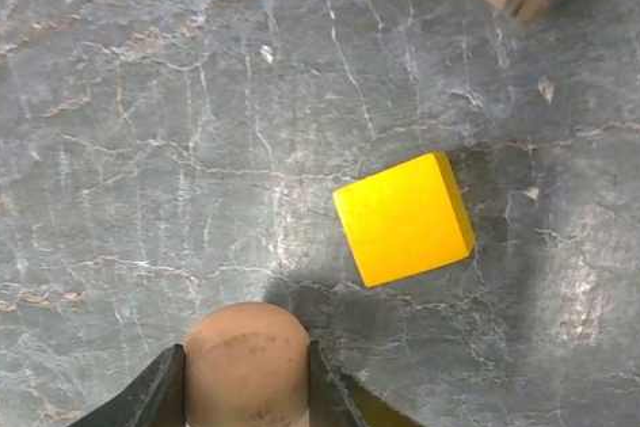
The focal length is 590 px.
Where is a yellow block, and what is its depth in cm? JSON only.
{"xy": [402, 210], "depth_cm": 13.4}
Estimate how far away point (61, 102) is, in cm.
19.5
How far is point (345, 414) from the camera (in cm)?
9.7
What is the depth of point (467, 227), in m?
0.14
